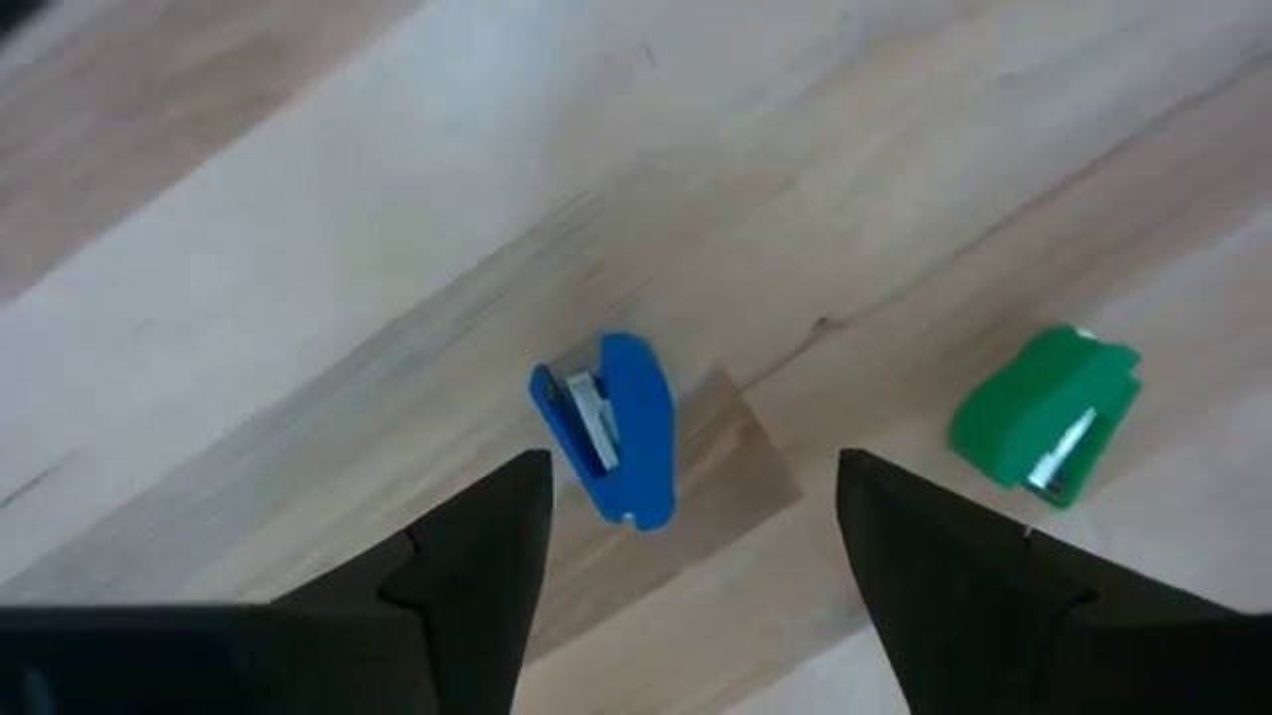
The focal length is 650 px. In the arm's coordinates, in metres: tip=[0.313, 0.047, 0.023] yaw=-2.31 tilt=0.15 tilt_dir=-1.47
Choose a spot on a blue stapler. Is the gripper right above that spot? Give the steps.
Blue stapler: pixel (607, 408)
Going straight down, the gripper lands at: (682, 438)
Offset right in the image ~ -0.015 m
Offset up in the image ~ 0.006 m
Image right, in the arm's axes = (cos(yaw), sin(yaw)) = (cos(-2.31), sin(-2.31)) = (-0.674, -0.739)
Image up, in the arm's axes = (-sin(yaw), cos(yaw)) = (0.739, -0.674)
Move = offset right * image right + offset up * image up = -0.015 * (-0.674, -0.739) + 0.006 * (0.739, -0.674) = (0.015, 0.007) m
Target = tip + move = (0.313, 0.047) + (0.015, 0.007) = (0.328, 0.054) m
Length of the move = sqrt(0.015**2 + 0.007**2) = 0.017 m
Lined up (within 0.02 m)? 0.017 < 0.02, so yes
